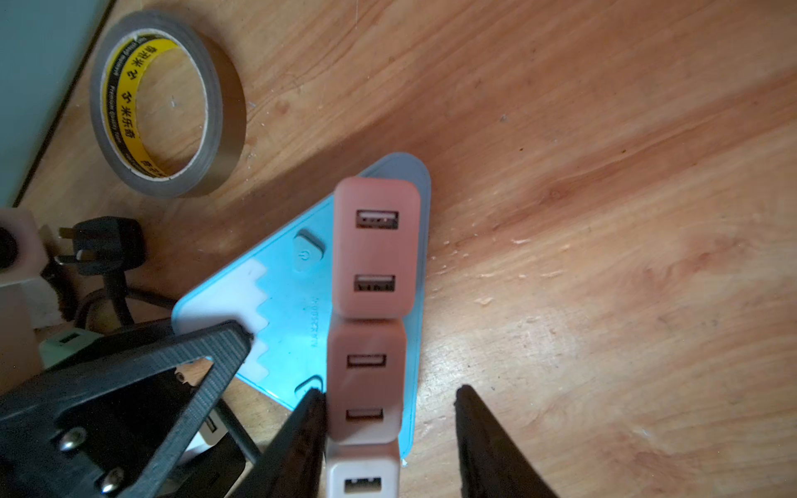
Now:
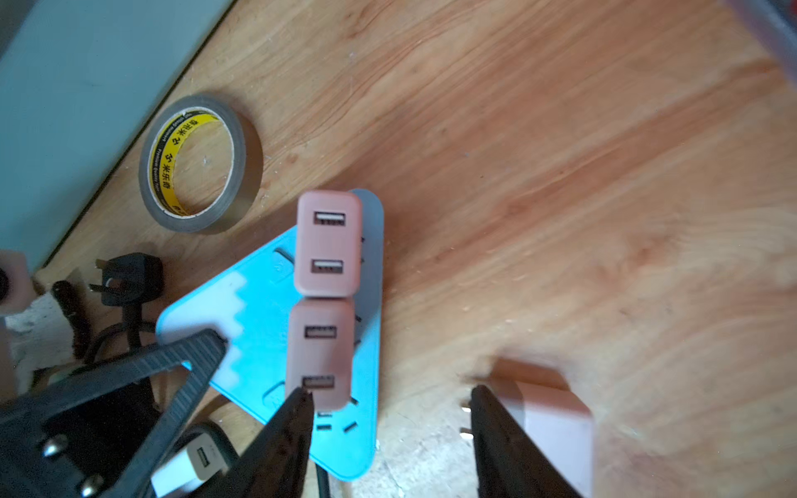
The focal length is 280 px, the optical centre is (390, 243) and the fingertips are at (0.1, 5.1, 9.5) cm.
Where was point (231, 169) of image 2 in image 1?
[206, 121]
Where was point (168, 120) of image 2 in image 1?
[116, 46]
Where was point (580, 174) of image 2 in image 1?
[646, 154]
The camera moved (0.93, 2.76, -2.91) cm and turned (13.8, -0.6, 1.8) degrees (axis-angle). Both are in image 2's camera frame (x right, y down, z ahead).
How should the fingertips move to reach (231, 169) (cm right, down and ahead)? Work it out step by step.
In image 1: (206, 121)
Lens distortion: small
Without the rotation = (206, 121) rotated by (-13.8, 0.6, -1.8) degrees = (220, 201)
Parallax in y = 201 − 169 = 32 px
Pixels from centre = 201 − 243 = -42 px
Depth = (focal length × move down − pixels from centre × move ahead) ÷ parallax = (280 × 2.76 − (-42) × (-2.91)) ÷ 32 = (772.8 − 122.22) ÷ 32 = 650.58 ÷ 32 = 20.3 cm
Right of the camera ≈ -11.5 cm
Down from the camera ≈ -5.0 cm
Offset = (right, down, depth) − fingertips = (-11.5, -5.0, 20.3) − (0.1, 5.1, 9.5) = (-11.6, -10.1, 10.8) cm
Is that point where the fingertips would close? no
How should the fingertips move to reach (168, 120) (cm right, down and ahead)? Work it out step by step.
In image 1: (116, 46)
Lens distortion: small
Without the rotation = (116, 46) rotated by (-13.8, 0.6, -1.8) degrees = (149, 142)
Parallax in y = 142 − 120 = 22 px
Pixels from centre = 142 − 243 = -101 px
Depth = (focal length × move down − pixels from centre × move ahead) ÷ parallax = (280 × 2.76 − (-101) × (-2.91)) ÷ 22 = (772.8 − 293.91) ÷ 22 = 478.89 ÷ 22 = 21.8 cm
Right of the camera ≈ -17.3 cm
Down from the camera ≈ -8.9 cm
Offset = (right, down, depth) − fingertips = (-17.3, -8.9, 21.8) − (0.1, 5.1, 9.5) = (-17.4, -14.0, 12.3) cm
Is that point where the fingertips would close? no
